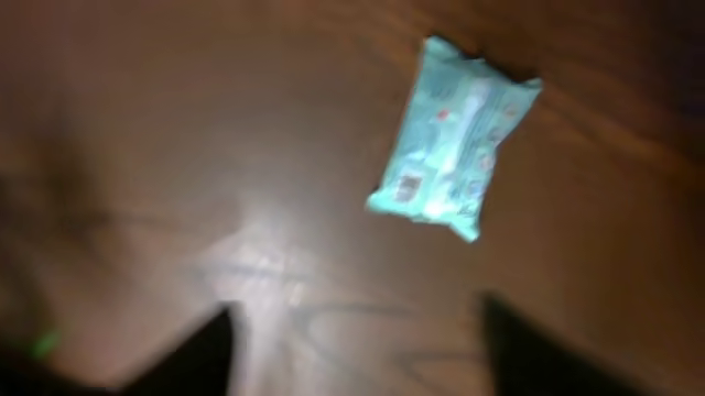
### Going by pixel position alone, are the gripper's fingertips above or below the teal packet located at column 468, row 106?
Below

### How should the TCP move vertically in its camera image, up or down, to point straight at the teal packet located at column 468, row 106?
Up

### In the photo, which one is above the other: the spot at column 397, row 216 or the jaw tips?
The spot at column 397, row 216

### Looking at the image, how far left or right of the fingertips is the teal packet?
0.086 m right

